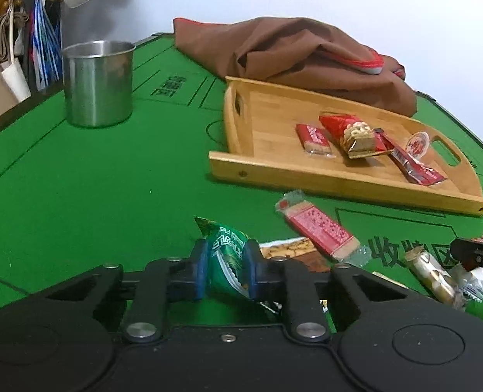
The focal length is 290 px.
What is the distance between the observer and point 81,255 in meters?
0.172

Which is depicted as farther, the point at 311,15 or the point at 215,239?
the point at 311,15

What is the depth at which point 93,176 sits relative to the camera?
23.5 centimetres

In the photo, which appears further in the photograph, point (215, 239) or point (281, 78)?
point (281, 78)

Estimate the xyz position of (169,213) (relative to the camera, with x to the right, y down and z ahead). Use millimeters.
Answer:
(-56, 14, 220)

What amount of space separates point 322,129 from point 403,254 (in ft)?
0.695

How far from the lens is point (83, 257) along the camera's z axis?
170 mm

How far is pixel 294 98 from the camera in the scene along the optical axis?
17.69 inches

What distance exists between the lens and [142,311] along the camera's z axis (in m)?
0.068

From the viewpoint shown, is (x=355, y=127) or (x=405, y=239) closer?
(x=405, y=239)

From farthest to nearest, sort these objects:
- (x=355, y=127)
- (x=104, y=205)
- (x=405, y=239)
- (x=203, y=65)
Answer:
(x=203, y=65) → (x=355, y=127) → (x=405, y=239) → (x=104, y=205)

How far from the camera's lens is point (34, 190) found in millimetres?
205

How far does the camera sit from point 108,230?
0.194 meters

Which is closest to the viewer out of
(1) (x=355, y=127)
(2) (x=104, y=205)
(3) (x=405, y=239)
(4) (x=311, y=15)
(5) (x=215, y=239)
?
(5) (x=215, y=239)

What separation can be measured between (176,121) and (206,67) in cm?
26.8

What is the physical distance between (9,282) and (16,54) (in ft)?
2.509

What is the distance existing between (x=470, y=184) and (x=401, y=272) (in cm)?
22.5

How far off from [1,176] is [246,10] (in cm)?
83.7

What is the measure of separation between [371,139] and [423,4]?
0.838 meters

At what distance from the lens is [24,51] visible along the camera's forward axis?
0.544 meters

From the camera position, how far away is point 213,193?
0.815 ft

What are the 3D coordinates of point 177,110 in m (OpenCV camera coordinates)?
(-0.086, -0.115, 0.371)

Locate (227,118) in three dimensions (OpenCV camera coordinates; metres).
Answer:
(-0.014, -0.078, 0.285)
